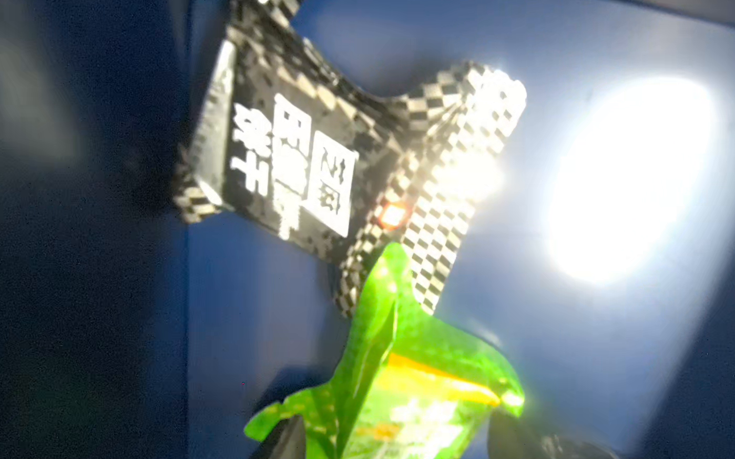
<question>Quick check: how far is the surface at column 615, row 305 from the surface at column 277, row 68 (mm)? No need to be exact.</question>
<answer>109 mm</answer>
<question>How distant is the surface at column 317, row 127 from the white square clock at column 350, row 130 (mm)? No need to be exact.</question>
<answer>The camera can't see the white square clock from here.</answer>
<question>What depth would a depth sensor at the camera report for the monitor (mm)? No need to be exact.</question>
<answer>I'd need a view that shows the monitor, and this one doesn't.</answer>
